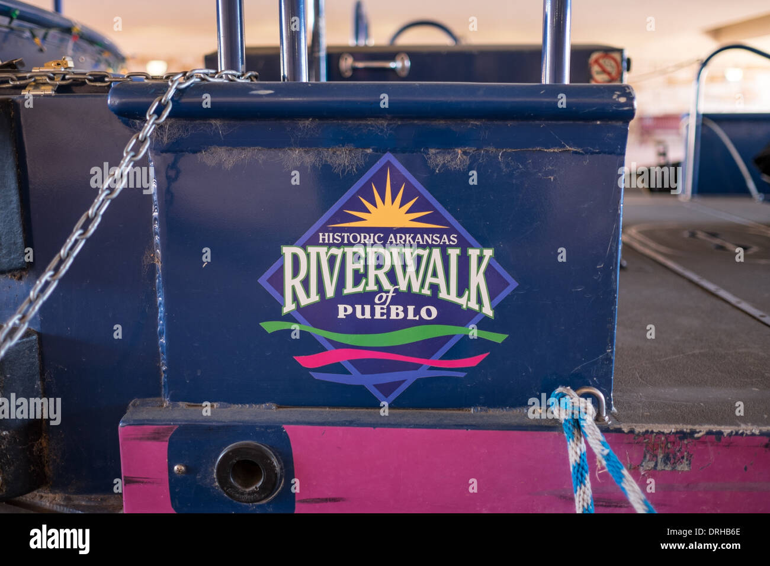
**Question:** depth from camera for the spot at pixel <112, 263>
**Answer:** 1.093 m.

**Question:** i need the depth for the diamond shaped logo at <387, 287>
**Answer:** 1.045 m.

**Question:** Please tell me the depth of the blue boat panel at <445, 171> as seen from the camera.
**Answer:** 1.030 m.

